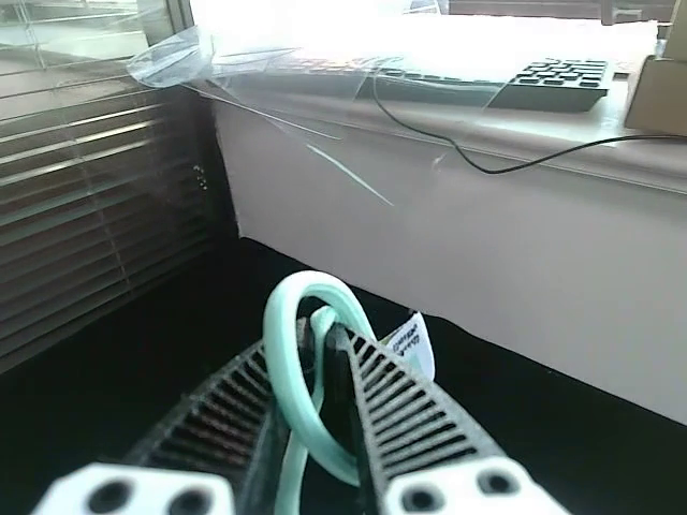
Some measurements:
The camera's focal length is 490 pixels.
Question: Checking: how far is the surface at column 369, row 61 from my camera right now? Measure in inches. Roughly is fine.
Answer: ~20 inches

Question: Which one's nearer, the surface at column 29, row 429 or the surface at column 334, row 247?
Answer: The surface at column 29, row 429

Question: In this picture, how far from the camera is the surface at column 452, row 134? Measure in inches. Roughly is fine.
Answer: ~17 inches

